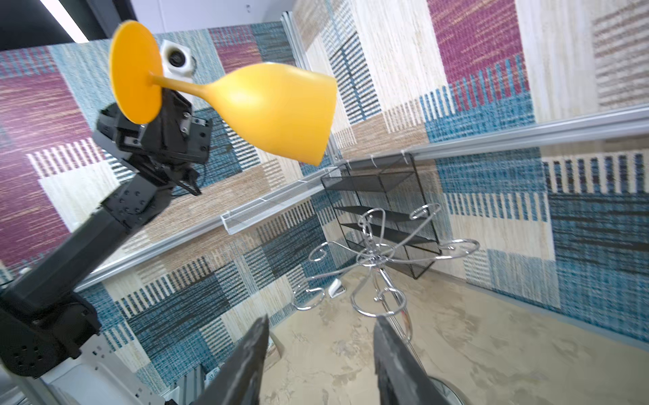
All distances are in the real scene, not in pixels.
I'd like to know the distance between the spot at pixel 207,380 and the spot at pixel 57,227. -> Close to 0.548 m.
Of the spot at pixel 207,380 and the spot at pixel 208,98, which sits deeper in the scene? -> The spot at pixel 207,380.
Depth reading at the spot at pixel 576,265? -> It's about 0.449 m away.
